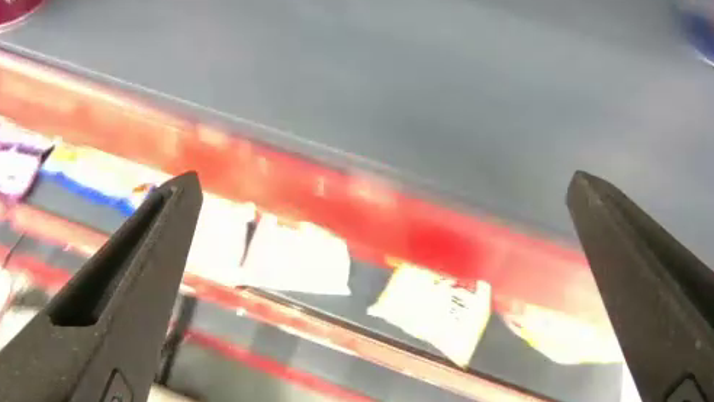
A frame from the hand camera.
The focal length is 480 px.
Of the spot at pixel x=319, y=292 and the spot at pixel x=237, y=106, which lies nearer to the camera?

The spot at pixel x=237, y=106, it seems.

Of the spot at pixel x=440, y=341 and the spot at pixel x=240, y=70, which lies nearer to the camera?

The spot at pixel x=240, y=70, it seems.

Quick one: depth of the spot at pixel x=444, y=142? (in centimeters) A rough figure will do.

That's 25 centimetres.

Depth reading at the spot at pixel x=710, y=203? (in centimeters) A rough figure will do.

Around 25 centimetres.

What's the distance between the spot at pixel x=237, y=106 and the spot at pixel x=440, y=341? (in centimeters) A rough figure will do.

I get 46 centimetres.

